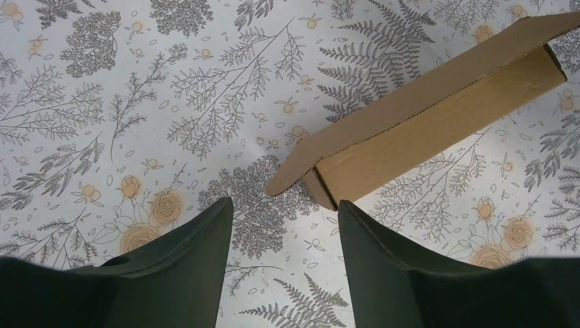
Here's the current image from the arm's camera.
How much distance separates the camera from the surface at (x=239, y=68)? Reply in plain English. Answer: The distance from the camera to the surface at (x=239, y=68) is 28.3 cm.
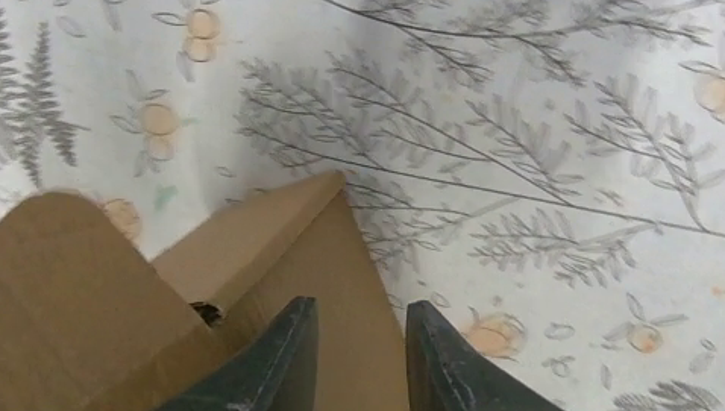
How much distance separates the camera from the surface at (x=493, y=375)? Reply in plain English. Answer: The distance from the camera to the surface at (x=493, y=375) is 9.7 cm.
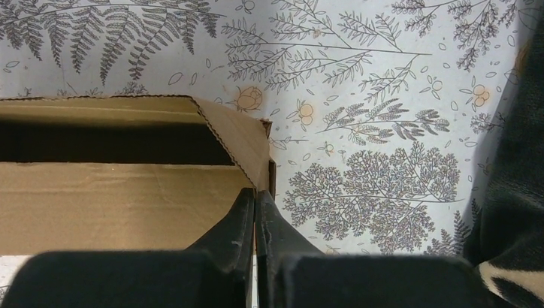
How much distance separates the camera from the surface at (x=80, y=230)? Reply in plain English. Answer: The distance from the camera to the surface at (x=80, y=230) is 15.6 cm.
